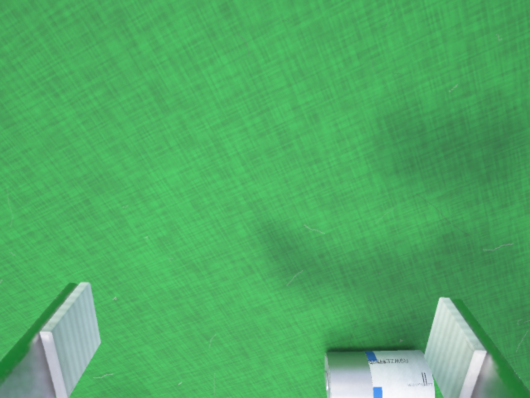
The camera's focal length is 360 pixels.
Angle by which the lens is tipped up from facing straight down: 28 degrees
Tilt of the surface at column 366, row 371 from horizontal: 70 degrees
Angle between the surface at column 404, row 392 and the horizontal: 27 degrees
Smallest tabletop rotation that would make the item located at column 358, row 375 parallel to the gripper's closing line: 5 degrees
